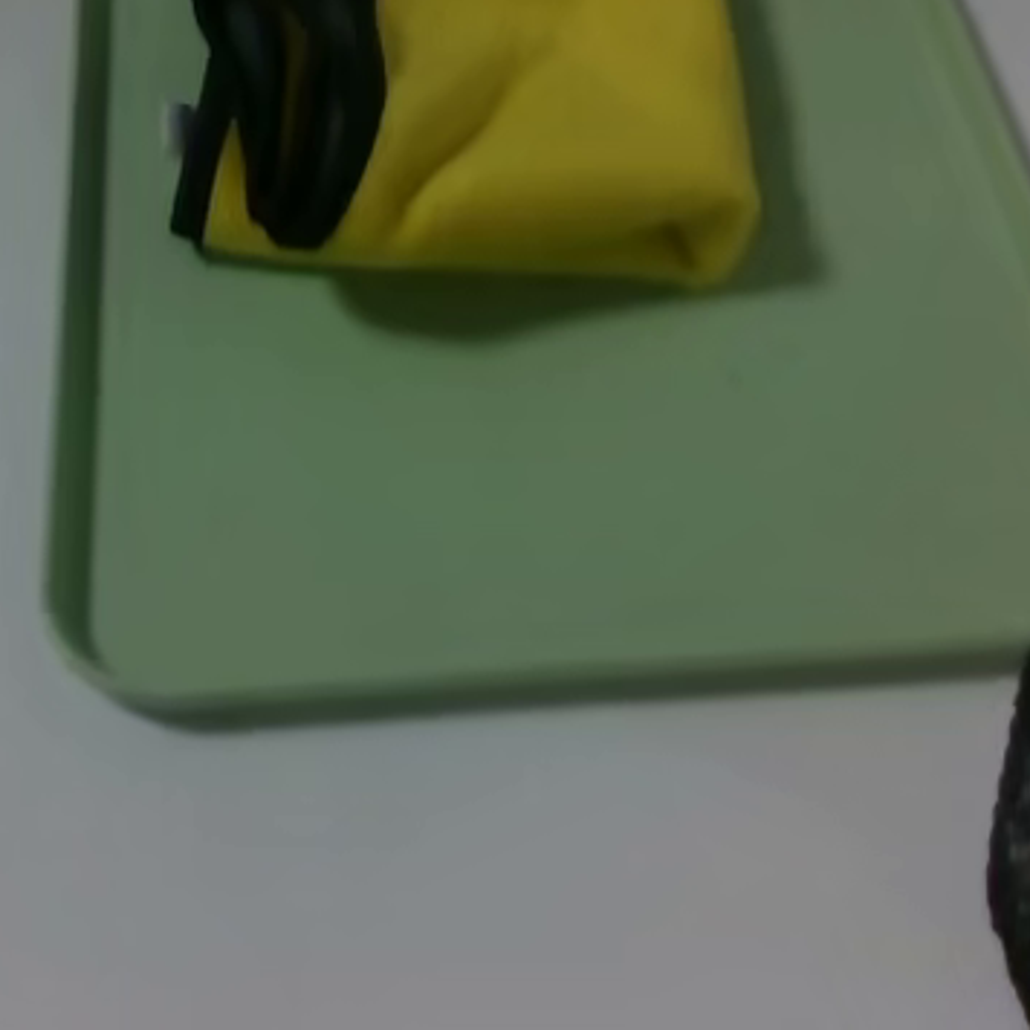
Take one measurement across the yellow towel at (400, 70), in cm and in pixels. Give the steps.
Real span ≈ 14.6 cm
Edges: (209, 67), (739, 78)
Span in the image = √((739 − 209)² + (78 − 67)²) = 530 px
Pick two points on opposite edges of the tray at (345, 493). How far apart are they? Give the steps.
Real span ≈ 27.5 cm
Edges: (67, 260), (1026, 164)
Span in the image = √((1026 − 67)² + (260 − 164)²) = 964 px
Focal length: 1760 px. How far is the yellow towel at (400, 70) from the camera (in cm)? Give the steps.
Depth = focal length × real span / span in the image = 1760 × 14.6 / 530 = 48.5 cm
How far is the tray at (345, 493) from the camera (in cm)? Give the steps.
Depth = focal length × real span / span in the image = 1760 × 27.5 / 964 = 50.2 cm
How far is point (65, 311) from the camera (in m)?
0.500
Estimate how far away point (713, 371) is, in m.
0.475
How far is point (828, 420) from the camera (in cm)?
46.3
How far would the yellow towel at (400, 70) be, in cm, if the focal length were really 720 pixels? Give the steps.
Depth = focal length × real span / span in the image = 720 × 14.6 / 530 = 19.8 cm
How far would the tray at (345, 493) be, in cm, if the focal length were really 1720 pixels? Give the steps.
Depth = focal length × real span / span in the image = 1720 × 27.5 / 964 = 49.1 cm
